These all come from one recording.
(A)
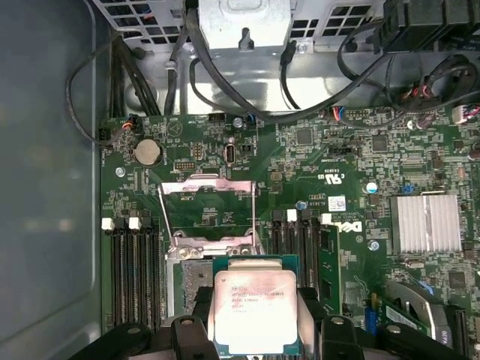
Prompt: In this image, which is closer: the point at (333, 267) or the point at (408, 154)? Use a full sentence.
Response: Out of the point at (333, 267) and the point at (408, 154), closest to the camera is the point at (333, 267).

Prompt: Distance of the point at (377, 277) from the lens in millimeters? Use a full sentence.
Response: From the viewpoint of this photo, the point at (377, 277) is 223 mm away.

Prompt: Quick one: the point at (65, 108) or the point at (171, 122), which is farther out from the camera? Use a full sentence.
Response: Between the point at (65, 108) and the point at (171, 122), the one that lies farther from the camera is the point at (171, 122).

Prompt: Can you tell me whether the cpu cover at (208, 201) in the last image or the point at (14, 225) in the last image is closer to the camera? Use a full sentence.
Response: In the depth comparison of the cpu cover at (208, 201) in the last image and the point at (14, 225) in the last image, the closer one is the point at (14, 225) in the last image.

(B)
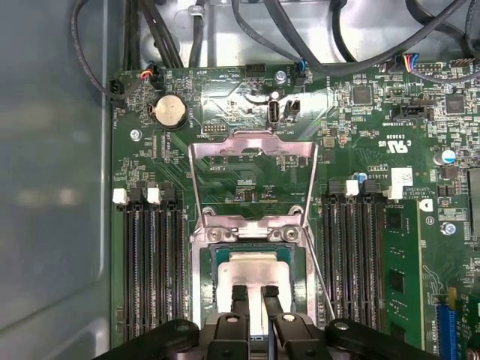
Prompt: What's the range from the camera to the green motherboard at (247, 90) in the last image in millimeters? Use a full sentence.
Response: The camera is separated from the green motherboard at (247, 90) in the last image by 192 mm.

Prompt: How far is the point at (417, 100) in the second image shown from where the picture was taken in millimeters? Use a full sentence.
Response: From the look of it, the point at (417, 100) in the second image shown is 186 mm from the camera.

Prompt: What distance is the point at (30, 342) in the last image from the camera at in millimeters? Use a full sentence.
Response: Looking through the camera, the point at (30, 342) in the last image is about 123 mm away.

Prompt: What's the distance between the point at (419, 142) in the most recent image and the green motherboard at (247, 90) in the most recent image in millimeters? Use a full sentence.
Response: distance from the point at (419, 142) in the most recent image to the green motherboard at (247, 90) in the most recent image is roughly 113 mm

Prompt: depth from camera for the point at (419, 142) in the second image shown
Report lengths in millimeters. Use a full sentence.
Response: The point at (419, 142) in the second image shown appears at a camera distance of 186 mm.

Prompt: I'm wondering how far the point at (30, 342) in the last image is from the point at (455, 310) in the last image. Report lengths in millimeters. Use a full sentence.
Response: The direct distance between the point at (455, 310) in the last image and the point at (30, 342) in the last image works out to 215 mm.

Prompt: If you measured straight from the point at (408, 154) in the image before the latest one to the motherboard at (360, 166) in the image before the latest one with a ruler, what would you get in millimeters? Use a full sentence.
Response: The point at (408, 154) in the image before the latest one and the motherboard at (360, 166) in the image before the latest one are 39 mm apart.

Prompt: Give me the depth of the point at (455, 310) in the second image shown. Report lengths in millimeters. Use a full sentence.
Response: The point at (455, 310) in the second image shown has a depth from the camera of 167 mm.

